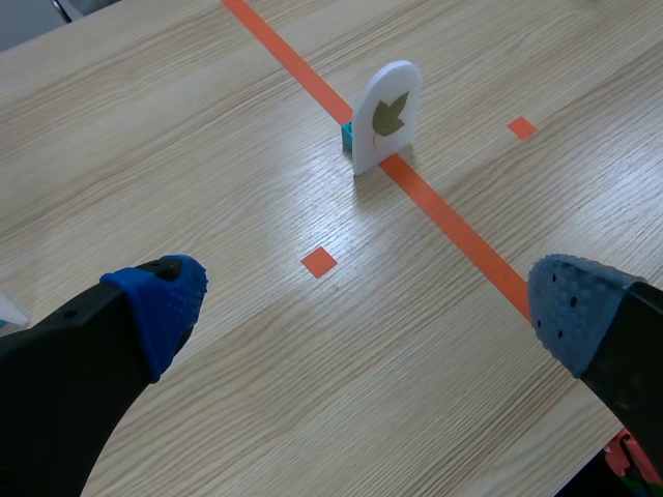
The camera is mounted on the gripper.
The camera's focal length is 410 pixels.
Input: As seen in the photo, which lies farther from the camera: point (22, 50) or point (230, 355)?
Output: Point (22, 50)
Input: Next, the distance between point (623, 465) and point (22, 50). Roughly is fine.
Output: 638 millimeters
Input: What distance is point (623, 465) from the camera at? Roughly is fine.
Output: 256 millimeters
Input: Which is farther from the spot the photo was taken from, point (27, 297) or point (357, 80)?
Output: Point (357, 80)
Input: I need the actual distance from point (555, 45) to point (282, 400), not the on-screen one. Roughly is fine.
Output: 416 millimeters
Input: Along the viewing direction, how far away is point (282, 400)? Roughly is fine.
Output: 270 millimeters
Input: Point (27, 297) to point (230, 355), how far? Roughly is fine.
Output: 168 millimeters
